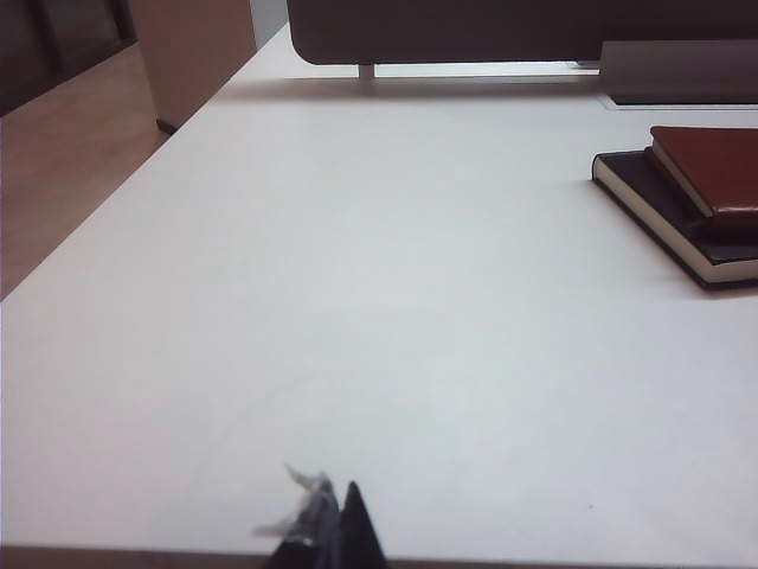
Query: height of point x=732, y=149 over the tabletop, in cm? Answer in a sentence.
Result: Its height is 4.5 centimetres.
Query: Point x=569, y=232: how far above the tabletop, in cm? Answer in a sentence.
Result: It's 0.0 centimetres up.
